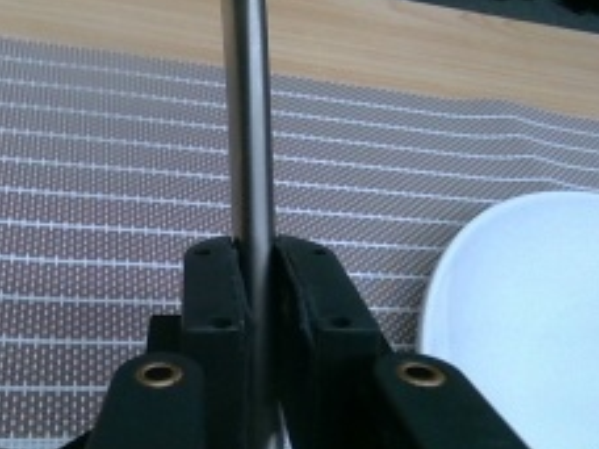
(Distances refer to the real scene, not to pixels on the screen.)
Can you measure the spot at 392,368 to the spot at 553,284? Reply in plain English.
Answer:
Straight-line distance, the spot at 392,368 to the spot at 553,284: 15.3 cm.
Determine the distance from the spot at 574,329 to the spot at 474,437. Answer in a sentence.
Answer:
As the crow flies, the spot at 574,329 to the spot at 474,437 is 15.5 cm.
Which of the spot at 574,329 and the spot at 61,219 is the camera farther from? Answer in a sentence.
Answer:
Looking at the spot at 574,329 and the spot at 61,219, the one further back is the spot at 574,329.
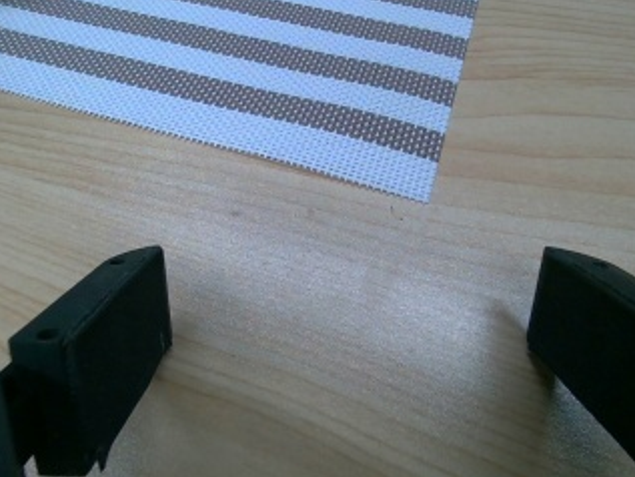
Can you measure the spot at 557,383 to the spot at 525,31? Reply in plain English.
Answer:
Straight-line distance, the spot at 557,383 to the spot at 525,31: 12.2 cm.
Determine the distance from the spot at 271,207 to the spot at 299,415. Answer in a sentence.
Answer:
As the crow flies, the spot at 271,207 to the spot at 299,415 is 5.4 cm.
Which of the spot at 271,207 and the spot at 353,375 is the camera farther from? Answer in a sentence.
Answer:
Looking at the spot at 271,207 and the spot at 353,375, the one further back is the spot at 271,207.
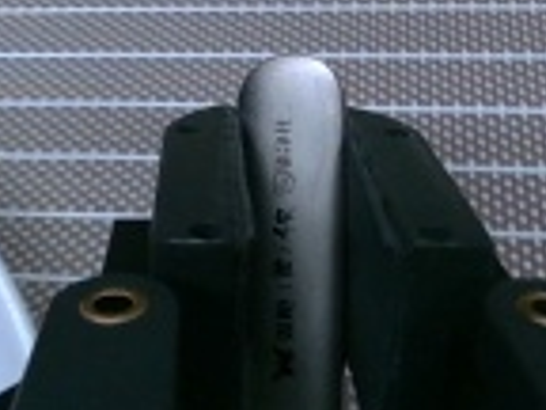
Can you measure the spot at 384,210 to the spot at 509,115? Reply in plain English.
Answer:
Straight-line distance, the spot at 384,210 to the spot at 509,115: 8.2 cm.
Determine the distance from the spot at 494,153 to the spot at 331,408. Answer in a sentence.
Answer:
As the crow flies, the spot at 494,153 to the spot at 331,408 is 7.6 cm.
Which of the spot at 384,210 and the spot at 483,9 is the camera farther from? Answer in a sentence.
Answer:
Looking at the spot at 384,210 and the spot at 483,9, the one further back is the spot at 483,9.
